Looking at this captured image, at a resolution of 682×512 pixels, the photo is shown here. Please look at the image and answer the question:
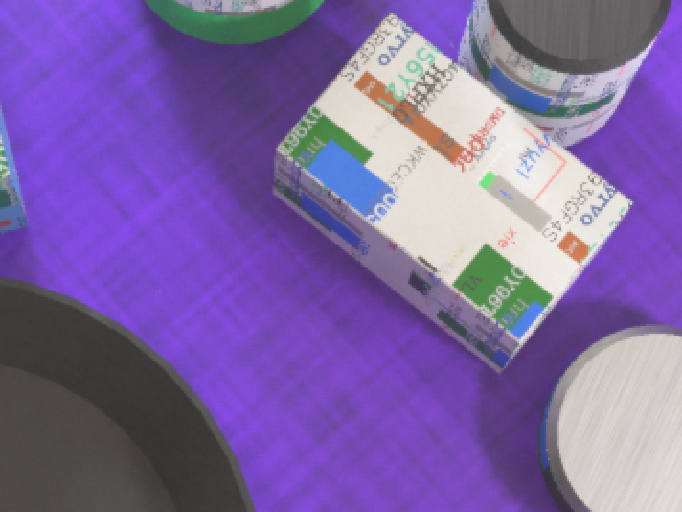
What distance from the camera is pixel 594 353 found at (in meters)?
0.99

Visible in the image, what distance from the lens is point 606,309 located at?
1.03 meters

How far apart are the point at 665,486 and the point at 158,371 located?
0.19m

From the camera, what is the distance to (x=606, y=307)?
3.391 feet

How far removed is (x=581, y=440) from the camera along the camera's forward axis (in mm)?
988

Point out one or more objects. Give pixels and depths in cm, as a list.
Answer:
- can [656,442]: 98.9 cm
- box [445,192]: 96.2 cm

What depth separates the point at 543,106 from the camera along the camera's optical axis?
97.6 centimetres

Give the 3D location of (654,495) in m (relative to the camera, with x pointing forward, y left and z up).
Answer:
(0.985, -0.116, -0.089)

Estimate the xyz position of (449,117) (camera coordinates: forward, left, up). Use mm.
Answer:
(967, -39, 50)

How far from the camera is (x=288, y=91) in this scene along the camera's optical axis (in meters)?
1.04

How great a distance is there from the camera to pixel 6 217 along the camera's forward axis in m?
1.01

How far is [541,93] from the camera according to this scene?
0.96 meters
